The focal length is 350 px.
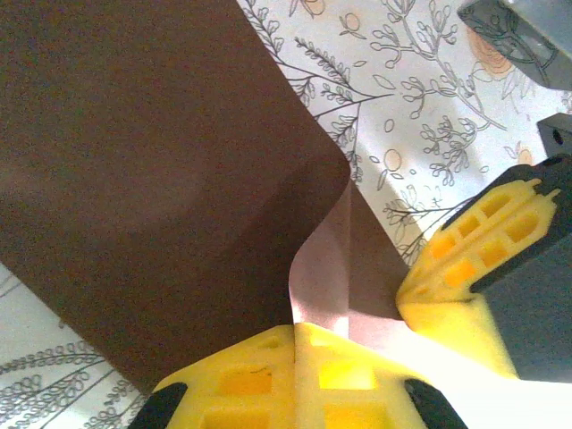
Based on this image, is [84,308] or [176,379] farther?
[84,308]

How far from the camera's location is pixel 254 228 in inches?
4.36

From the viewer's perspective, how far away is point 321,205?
4.82 inches

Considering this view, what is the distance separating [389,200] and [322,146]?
3.6 cm

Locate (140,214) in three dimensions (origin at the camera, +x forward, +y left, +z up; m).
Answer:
(0.095, 0.041, 0.000)

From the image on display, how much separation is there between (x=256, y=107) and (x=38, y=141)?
0.060 meters

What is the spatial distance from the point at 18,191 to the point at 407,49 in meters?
0.146

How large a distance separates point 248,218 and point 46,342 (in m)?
0.061

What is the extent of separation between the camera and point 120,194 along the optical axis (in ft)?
0.306

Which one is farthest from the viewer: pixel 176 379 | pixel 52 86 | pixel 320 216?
pixel 320 216

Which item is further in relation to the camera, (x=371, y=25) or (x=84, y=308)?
(x=371, y=25)

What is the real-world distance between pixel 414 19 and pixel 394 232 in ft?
0.303

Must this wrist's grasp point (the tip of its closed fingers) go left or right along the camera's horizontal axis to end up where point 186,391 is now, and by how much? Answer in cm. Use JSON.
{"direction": "left", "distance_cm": 2.0}

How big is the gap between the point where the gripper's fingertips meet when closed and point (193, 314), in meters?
0.031

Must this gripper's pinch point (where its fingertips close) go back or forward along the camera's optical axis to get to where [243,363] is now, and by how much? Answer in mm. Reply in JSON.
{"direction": "back", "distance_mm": 22}

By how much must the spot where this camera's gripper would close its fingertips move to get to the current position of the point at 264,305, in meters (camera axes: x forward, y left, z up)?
(0.018, 0.010, 0.006)

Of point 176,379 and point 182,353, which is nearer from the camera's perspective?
point 176,379

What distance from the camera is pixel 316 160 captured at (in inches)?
4.82

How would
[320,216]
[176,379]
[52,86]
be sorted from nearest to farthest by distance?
[176,379]
[52,86]
[320,216]

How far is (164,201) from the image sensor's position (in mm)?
98

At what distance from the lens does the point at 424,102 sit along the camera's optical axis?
5.86 inches

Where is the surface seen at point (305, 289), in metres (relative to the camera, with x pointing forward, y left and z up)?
(0.105, -0.005, -0.022)

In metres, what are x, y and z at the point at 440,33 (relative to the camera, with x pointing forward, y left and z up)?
(0.155, -0.068, 0.082)

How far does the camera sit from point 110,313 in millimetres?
91

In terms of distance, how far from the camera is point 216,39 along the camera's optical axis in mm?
107

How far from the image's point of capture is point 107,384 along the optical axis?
3.55 inches

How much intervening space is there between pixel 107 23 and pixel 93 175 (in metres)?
0.042
